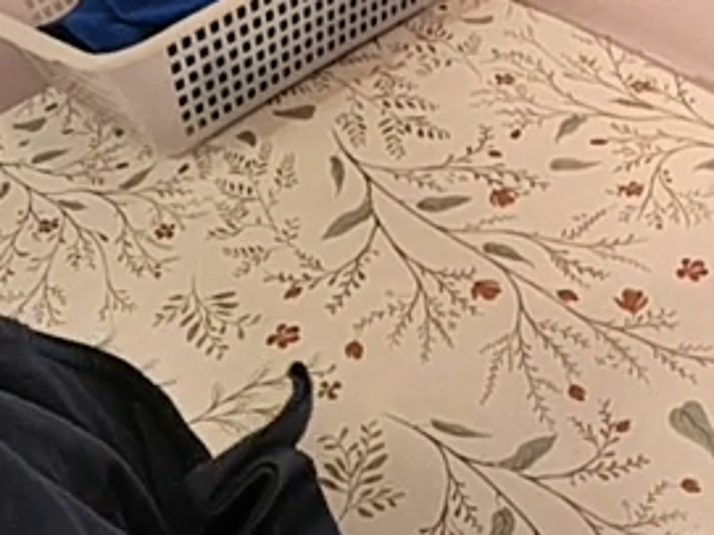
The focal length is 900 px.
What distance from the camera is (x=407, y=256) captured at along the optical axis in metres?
0.483

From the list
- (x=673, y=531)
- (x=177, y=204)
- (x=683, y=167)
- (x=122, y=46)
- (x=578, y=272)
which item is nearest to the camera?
(x=673, y=531)

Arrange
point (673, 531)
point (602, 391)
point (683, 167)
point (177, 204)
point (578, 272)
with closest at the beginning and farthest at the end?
point (673, 531) < point (602, 391) < point (578, 272) < point (683, 167) < point (177, 204)

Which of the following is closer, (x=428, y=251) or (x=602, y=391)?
(x=602, y=391)

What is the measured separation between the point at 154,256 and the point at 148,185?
0.076 metres

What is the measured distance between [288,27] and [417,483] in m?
0.329

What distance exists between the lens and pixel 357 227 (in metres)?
0.508

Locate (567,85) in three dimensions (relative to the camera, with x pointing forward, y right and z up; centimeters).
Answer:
(58.1, 14.1, 12.1)

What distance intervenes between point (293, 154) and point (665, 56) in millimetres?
274

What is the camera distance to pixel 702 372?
393 mm

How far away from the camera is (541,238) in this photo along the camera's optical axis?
47.6cm

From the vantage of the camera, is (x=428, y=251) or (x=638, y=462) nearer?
(x=638, y=462)

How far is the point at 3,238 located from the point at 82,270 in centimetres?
8.5

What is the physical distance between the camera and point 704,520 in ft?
1.109

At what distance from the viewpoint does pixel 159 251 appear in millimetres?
523

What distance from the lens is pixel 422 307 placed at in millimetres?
453

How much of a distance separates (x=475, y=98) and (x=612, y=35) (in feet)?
0.463

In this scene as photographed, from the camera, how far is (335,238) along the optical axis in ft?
1.656

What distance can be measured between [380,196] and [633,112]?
17.4cm

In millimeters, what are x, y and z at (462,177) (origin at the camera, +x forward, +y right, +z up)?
(526, 62, 53)

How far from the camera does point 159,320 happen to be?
18.86 inches

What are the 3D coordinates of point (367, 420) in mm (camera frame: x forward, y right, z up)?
(405, 5, -69)

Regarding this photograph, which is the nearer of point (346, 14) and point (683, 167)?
point (683, 167)
